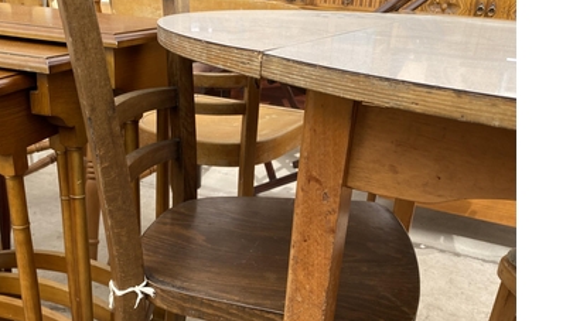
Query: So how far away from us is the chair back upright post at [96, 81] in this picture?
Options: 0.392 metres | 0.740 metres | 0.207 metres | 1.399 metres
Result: 0.740 metres
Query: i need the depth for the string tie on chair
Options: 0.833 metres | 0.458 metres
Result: 0.833 metres
